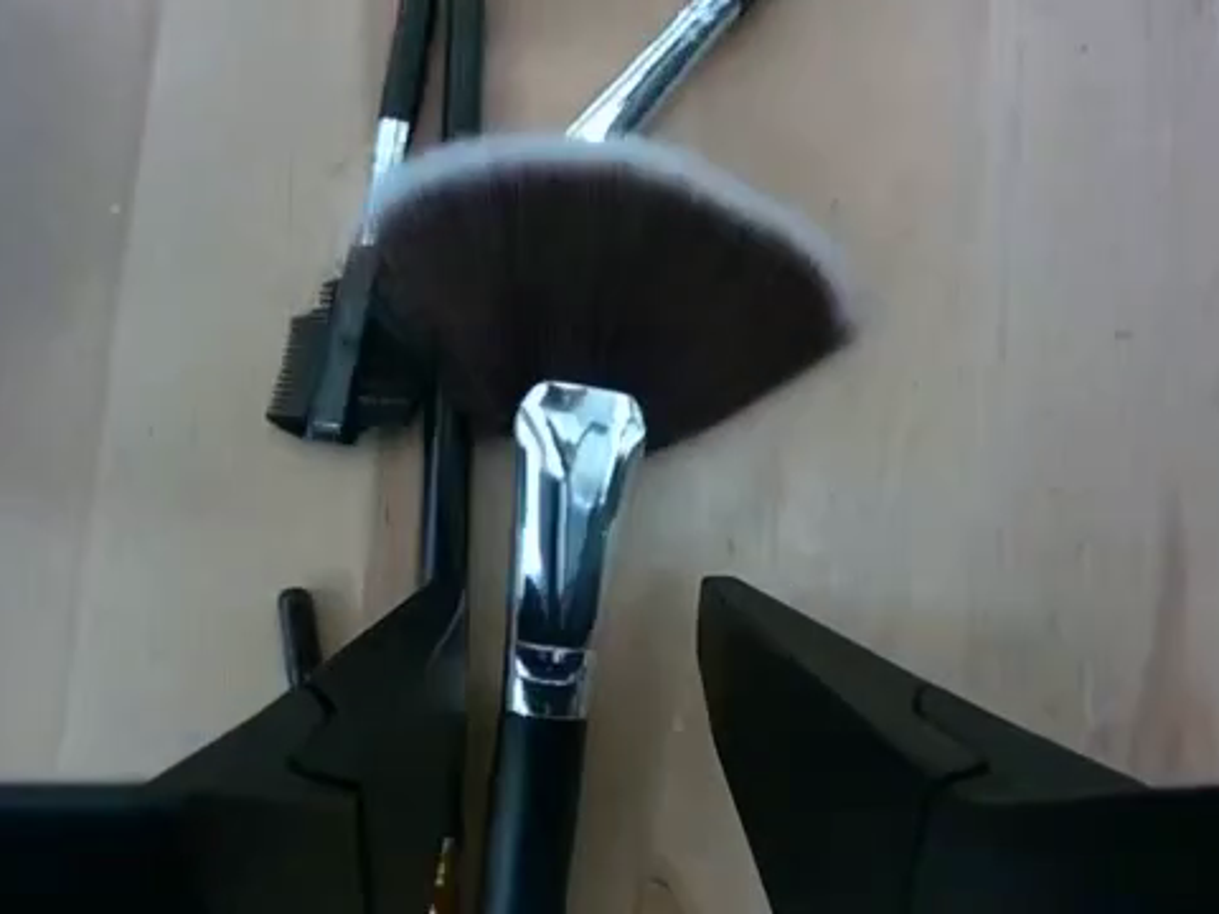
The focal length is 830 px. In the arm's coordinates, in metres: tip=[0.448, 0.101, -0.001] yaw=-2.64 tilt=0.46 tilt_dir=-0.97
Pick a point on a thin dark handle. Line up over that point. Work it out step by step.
Thin dark handle: at (537, 752)
Spot straight below the gripper: (588, 607)
Error right in the image ≈ -0.007 m
Error up in the image ≈ -0.019 m
Image right, in the arm's axes = (cos(yaw), sin(yaw)) = (cos(-2.64), sin(-2.64)) = (-0.877, -0.481)
Image up, in the arm's axes = (-sin(yaw), cos(yaw)) = (0.481, -0.877)
Move = error right · image right + error up · image up = -0.007 · (-0.877, -0.481) + (-0.019) · (0.481, -0.877) = (-0.003, 0.020) m
Goal = tip + move = (0.448, 0.101) + (-0.003, 0.020) = (0.445, 0.121) m
Distance to move = √((-0.003)² + 0.020²) = 0.02022 m
Lined up before the move (within 0.02 m)? 0.02022 ≥ 0.02, so no
